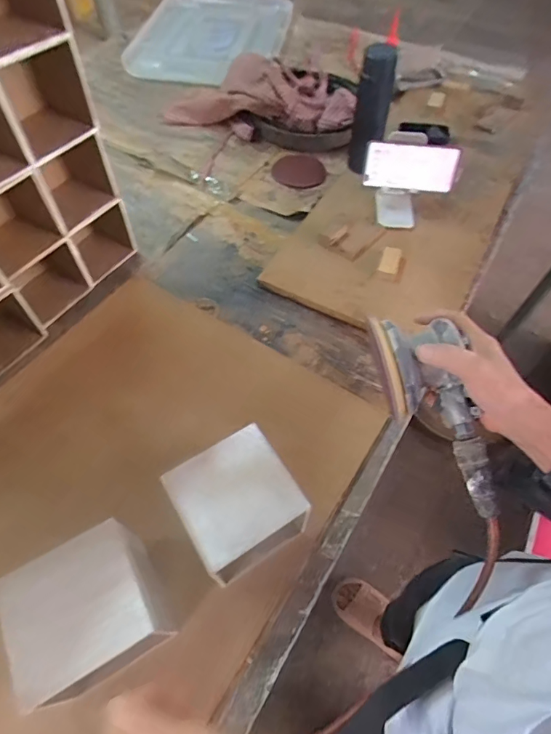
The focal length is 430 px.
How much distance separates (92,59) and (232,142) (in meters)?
0.606

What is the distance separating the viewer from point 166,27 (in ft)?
4.334

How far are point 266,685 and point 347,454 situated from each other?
0.266 m

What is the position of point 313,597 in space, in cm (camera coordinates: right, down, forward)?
(4.3, 26.2, 48.4)

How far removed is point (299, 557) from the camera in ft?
1.632

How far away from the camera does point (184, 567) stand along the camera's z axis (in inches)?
19.36

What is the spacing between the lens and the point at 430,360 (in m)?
0.412

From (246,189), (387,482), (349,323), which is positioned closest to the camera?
(349,323)

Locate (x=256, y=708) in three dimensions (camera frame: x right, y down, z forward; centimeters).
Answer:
(-1.9, 34.3, 42.8)

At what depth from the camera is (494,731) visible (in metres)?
0.260

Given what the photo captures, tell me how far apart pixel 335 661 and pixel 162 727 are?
918 mm

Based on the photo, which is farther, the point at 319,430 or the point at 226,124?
the point at 226,124

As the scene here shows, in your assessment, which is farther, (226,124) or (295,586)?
(226,124)

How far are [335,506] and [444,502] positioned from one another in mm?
947

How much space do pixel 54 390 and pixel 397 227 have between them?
0.660 meters

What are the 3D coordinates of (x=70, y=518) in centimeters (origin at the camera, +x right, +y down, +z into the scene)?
(-26.0, 19.2, 54.0)

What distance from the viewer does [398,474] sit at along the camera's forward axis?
1338 mm

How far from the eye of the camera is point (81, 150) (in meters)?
0.641

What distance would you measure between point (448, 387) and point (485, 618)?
212 millimetres

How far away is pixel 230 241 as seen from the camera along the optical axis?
31.75 inches

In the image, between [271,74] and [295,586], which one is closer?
[295,586]

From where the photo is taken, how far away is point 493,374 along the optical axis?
1.313 feet

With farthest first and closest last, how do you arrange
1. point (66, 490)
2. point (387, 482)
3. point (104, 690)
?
point (387, 482) > point (66, 490) > point (104, 690)
